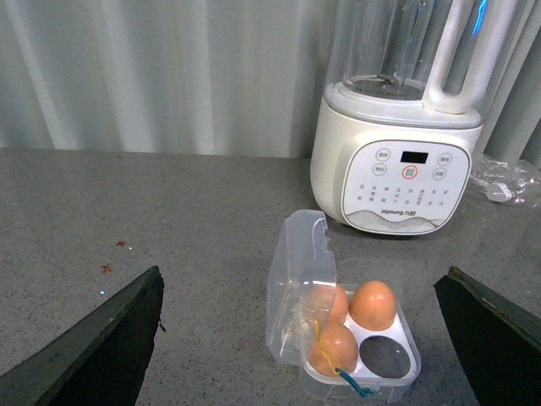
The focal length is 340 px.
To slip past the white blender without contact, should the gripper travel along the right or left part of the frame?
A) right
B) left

B

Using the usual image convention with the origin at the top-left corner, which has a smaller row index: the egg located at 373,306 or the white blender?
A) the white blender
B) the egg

A

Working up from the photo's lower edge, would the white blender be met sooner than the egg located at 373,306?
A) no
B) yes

A

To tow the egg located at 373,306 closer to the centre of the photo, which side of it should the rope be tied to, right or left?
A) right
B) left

B

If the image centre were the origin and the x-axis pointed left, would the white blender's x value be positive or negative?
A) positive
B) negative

B

